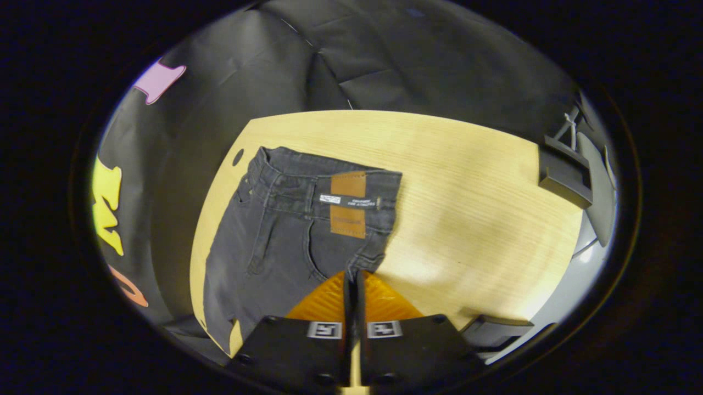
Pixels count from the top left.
From where the picture was taken, the surface at (351, 251) is about 141 mm away.
The image puts the surface at (206, 158) at a depth of 404 mm.
Comparing the surface at (236, 99) with the surface at (379, 260), the nearer to the camera is the surface at (379, 260).
